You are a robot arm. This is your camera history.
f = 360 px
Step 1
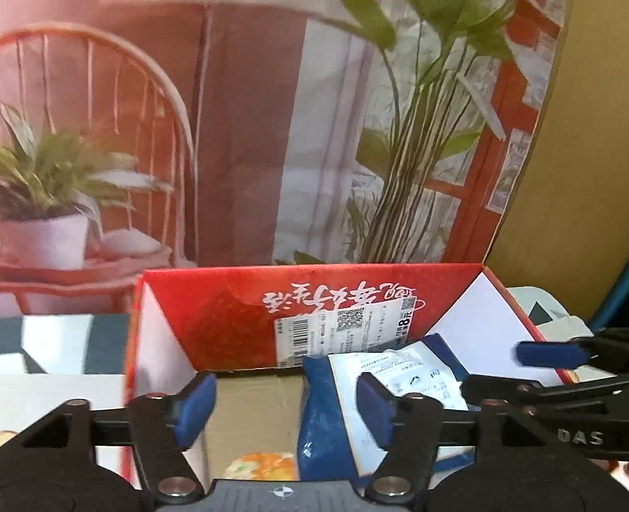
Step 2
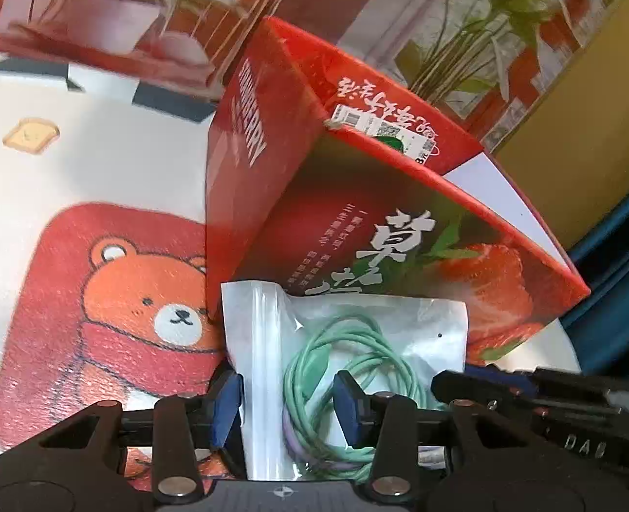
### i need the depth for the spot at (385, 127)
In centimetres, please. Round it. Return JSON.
{"value_cm": 36}

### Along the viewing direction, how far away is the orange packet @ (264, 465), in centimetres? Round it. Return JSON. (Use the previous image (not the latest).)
{"value_cm": 23}

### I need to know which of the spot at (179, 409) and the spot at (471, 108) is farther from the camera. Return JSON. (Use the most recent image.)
{"value": "spot at (471, 108)"}

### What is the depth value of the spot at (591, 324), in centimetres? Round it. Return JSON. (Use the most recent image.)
{"value_cm": 50}

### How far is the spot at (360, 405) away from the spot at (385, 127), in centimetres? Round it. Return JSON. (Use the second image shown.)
{"value_cm": 32}

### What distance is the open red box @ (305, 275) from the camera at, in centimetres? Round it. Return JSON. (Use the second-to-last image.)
{"value_cm": 26}

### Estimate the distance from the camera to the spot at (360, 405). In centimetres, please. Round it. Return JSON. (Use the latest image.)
{"value_cm": 10}

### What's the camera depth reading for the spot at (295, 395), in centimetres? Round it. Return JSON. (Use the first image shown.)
{"value_cm": 30}

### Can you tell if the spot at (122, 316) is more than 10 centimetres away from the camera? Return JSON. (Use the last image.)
{"value": true}

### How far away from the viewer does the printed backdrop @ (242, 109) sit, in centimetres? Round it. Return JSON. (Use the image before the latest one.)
{"value_cm": 38}

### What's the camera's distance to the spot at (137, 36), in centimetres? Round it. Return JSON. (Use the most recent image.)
{"value_cm": 39}

